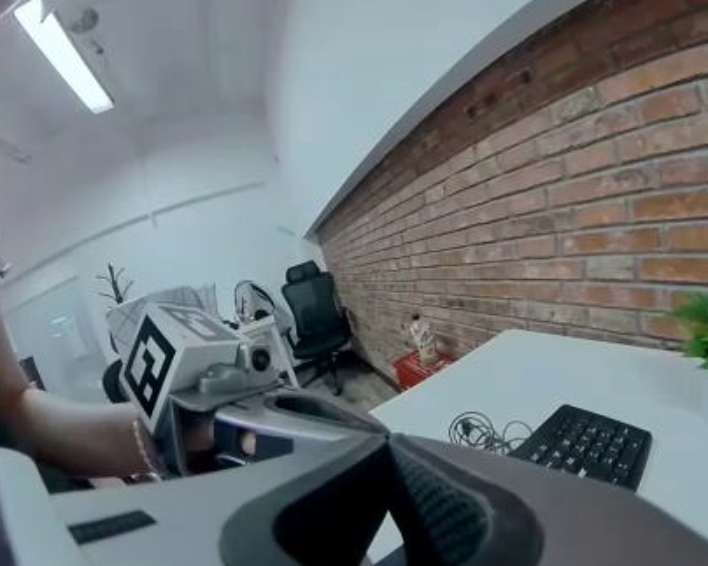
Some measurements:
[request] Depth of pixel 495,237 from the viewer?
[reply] Looks like 71.1 cm.
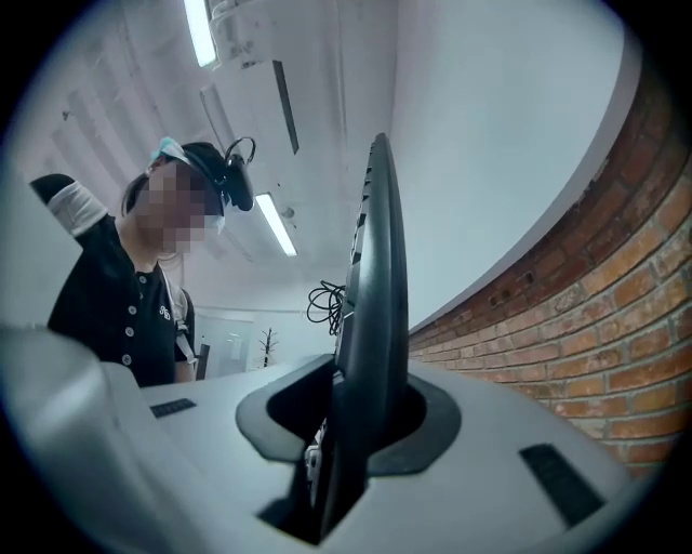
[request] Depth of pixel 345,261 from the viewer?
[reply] Looks like 351.4 cm.
